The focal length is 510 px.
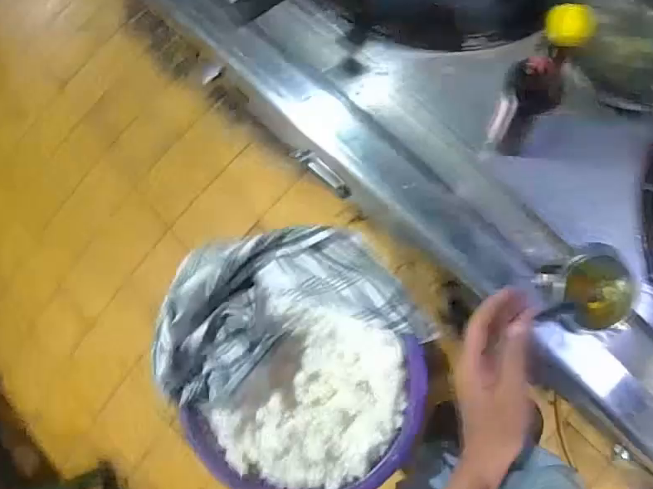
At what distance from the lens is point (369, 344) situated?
73.5 centimetres

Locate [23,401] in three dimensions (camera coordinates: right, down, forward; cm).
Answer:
(-113.7, 49.0, 156.3)

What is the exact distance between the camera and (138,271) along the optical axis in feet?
4.540

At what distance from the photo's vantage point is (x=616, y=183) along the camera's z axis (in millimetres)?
634

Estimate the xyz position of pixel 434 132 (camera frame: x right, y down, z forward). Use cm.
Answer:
(15.1, -16.6, 72.8)

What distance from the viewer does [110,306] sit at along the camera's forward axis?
1.401 metres

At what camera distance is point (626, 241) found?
61.9 cm

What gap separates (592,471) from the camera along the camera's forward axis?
117.3cm

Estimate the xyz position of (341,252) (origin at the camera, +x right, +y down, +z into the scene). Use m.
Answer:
(0.022, 0.011, 0.729)

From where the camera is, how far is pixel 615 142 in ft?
2.101

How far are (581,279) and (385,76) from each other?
41.1cm

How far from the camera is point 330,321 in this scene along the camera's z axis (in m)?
0.747

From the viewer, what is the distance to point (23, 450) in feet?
4.162
